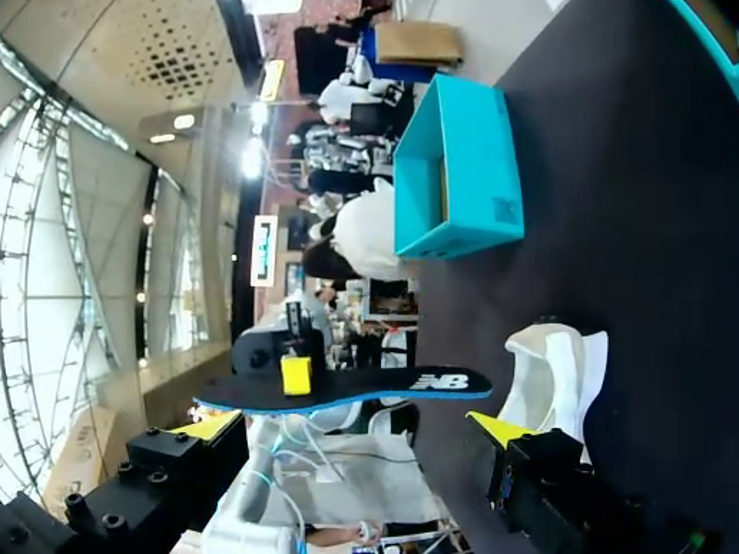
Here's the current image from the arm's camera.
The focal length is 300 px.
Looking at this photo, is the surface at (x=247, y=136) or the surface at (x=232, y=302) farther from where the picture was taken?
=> The surface at (x=232, y=302)
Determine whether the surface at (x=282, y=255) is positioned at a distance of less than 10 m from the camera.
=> Yes
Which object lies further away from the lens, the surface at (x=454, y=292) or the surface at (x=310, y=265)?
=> The surface at (x=310, y=265)
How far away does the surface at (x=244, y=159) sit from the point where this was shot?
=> Approx. 5.98 m
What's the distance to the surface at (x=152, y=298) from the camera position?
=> Approx. 5.02 m
